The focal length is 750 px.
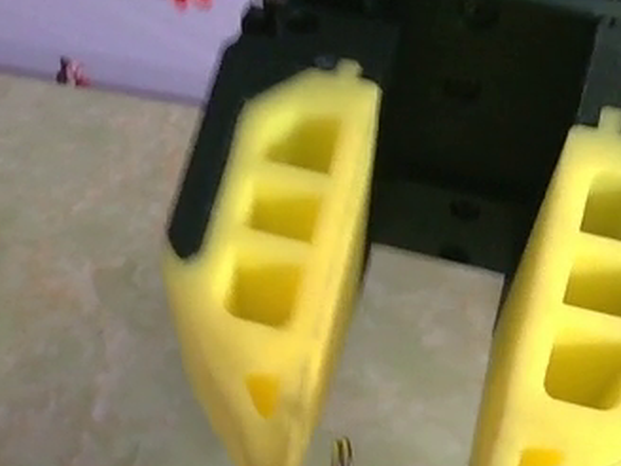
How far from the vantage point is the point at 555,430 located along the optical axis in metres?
0.09

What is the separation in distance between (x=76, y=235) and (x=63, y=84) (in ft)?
0.90

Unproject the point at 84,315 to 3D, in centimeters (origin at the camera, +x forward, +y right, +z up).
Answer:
(43.5, -13.2, -4.8)

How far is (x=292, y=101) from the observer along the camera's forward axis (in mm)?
115

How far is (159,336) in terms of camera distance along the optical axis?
0.43m

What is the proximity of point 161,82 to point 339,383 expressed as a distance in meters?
0.46

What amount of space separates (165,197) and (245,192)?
1.523 feet

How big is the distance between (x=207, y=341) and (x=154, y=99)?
2.327 ft

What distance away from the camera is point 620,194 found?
10.7 cm

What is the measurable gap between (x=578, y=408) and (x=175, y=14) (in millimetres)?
696

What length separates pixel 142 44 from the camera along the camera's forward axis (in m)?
0.75

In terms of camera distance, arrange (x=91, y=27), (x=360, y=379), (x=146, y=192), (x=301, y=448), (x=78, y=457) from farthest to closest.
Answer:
(x=91, y=27), (x=146, y=192), (x=360, y=379), (x=78, y=457), (x=301, y=448)

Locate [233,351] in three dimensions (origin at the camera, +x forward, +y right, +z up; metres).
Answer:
(0.102, -0.010, -0.016)

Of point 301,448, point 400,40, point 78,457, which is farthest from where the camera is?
point 78,457

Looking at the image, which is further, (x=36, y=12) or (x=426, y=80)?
(x=36, y=12)

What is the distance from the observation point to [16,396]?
37.5 cm

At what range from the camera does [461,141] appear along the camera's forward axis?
0.473 feet

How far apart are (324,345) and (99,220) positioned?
44.8 cm

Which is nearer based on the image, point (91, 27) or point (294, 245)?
point (294, 245)

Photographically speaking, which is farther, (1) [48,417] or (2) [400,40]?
(1) [48,417]

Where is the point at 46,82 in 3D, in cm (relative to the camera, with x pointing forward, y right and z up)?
(72.6, -25.2, 14.3)

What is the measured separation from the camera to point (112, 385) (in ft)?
1.28

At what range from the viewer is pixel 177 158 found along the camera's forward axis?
24.44 inches
